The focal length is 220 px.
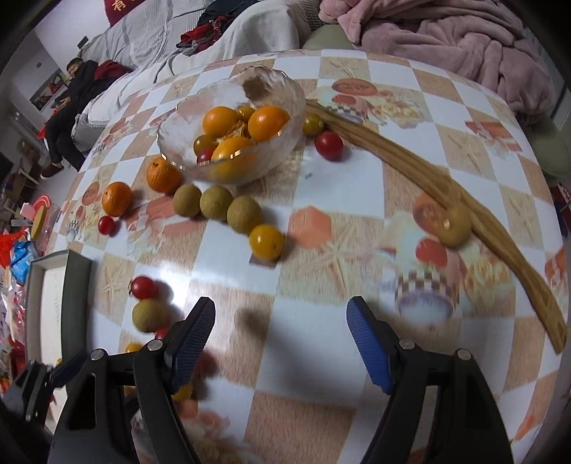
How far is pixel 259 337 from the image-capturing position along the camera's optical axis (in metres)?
0.129

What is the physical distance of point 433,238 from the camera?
0.127m

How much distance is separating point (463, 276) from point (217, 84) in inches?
10.58

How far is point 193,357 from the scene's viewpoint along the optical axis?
0.263 ft

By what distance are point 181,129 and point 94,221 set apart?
17.3cm

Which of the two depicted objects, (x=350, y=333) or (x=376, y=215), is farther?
(x=376, y=215)

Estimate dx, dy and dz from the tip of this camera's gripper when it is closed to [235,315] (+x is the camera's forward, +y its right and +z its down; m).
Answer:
(0.007, -0.031, 0.011)

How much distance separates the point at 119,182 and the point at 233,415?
235 millimetres

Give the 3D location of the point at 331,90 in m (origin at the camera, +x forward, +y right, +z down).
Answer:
(0.199, 0.058, -0.173)

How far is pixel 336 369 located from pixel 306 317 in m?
0.038

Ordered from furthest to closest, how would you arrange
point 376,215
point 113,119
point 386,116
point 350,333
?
point 113,119 → point 386,116 → point 376,215 → point 350,333

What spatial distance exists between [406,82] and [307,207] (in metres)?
0.227

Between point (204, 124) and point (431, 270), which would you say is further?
point (204, 124)

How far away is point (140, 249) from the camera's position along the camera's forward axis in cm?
17.2

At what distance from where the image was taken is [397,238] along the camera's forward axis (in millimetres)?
133

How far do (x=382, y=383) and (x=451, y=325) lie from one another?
0.086m

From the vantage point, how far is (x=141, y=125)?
26.5 cm

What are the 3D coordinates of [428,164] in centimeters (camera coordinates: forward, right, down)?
(13.8, 11.9, -6.4)

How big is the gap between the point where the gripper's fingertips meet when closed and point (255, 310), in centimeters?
1.9

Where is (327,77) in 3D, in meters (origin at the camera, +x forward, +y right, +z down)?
(0.208, 0.058, -0.205)

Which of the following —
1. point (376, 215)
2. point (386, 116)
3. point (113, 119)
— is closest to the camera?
point (376, 215)

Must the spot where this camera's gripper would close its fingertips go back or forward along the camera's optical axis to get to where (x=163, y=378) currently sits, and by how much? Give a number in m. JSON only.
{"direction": "back", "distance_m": 0.071}

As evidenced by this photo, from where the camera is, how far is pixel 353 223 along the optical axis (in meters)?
0.143

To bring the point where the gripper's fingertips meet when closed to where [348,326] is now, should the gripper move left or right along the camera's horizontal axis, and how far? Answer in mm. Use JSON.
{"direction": "right", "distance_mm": 40}

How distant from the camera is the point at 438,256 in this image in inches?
4.82

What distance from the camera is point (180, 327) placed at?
8.5cm

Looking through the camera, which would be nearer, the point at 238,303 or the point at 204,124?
the point at 238,303
